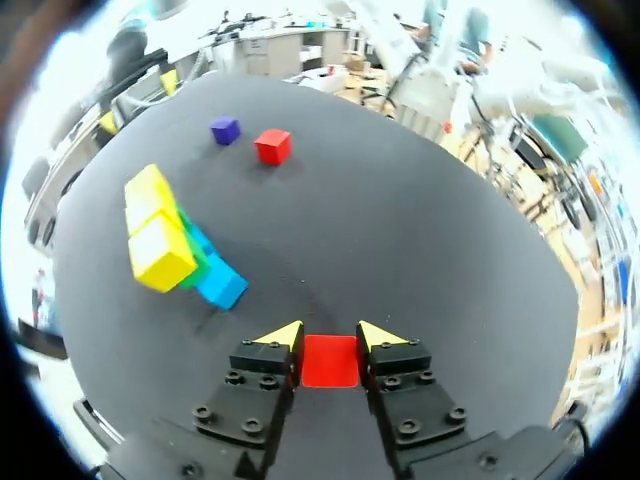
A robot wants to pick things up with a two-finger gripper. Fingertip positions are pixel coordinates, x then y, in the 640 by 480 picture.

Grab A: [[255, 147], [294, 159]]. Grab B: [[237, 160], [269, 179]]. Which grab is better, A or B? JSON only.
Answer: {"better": "A", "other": "misses"}

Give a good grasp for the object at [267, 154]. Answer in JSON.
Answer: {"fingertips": [[264, 170], [294, 139]]}

